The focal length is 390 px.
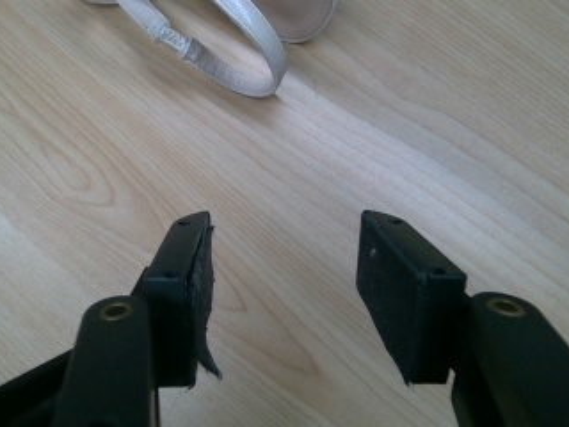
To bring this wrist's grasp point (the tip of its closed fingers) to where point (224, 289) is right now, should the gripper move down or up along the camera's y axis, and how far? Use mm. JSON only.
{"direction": "down", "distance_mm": 26}

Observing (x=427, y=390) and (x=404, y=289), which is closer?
(x=404, y=289)

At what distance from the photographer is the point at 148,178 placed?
17.3cm

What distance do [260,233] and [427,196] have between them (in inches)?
3.03

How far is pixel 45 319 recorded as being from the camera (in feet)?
0.525

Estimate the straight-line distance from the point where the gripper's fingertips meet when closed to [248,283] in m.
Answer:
0.062

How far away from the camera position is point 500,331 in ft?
0.212

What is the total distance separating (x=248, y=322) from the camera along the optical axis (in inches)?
6.50

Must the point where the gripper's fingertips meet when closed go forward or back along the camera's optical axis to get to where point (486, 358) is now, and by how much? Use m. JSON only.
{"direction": "back", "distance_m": 0.051}

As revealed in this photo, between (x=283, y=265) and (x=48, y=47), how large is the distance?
15.7 centimetres

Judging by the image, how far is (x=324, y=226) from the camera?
0.174 m

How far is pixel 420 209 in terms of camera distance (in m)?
0.178

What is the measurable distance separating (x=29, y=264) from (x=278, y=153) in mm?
122

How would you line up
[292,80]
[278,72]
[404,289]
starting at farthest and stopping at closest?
[292,80], [278,72], [404,289]

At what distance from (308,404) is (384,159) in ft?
0.367

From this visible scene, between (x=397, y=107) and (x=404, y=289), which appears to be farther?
(x=397, y=107)

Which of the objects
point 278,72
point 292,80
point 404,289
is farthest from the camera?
point 292,80

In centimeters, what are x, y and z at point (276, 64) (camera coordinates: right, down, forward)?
(-0.3, -6.0, 15.7)

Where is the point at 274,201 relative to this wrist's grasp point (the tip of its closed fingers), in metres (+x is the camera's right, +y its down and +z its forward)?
(-0.004, -0.012, 0.062)

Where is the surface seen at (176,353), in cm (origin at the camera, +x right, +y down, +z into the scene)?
(-2.1, 2.7, 7.3)

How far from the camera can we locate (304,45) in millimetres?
188

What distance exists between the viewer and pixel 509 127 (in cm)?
18.7

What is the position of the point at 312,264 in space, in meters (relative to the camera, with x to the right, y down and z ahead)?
(0.012, 0.022, 0.171)

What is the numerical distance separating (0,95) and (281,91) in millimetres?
136

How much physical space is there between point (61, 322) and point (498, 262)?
0.632ft

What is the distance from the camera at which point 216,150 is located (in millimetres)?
177
